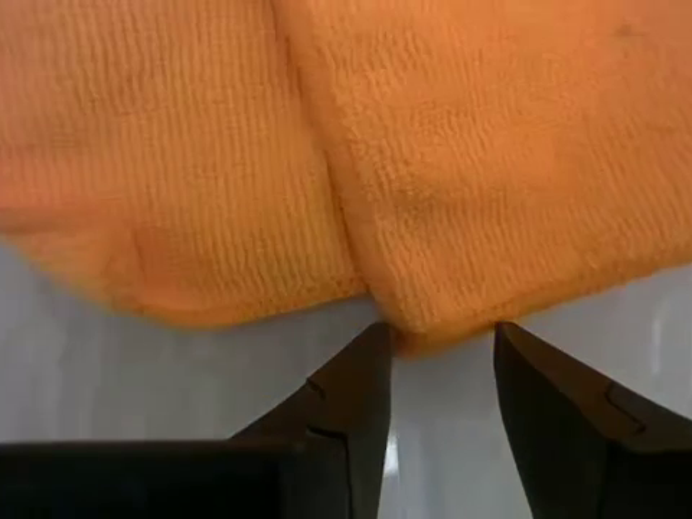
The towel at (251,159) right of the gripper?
no
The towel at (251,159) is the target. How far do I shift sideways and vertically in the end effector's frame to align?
0.043 m left, 0.041 m up
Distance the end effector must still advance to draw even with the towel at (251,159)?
0.008 m
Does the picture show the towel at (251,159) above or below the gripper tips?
above
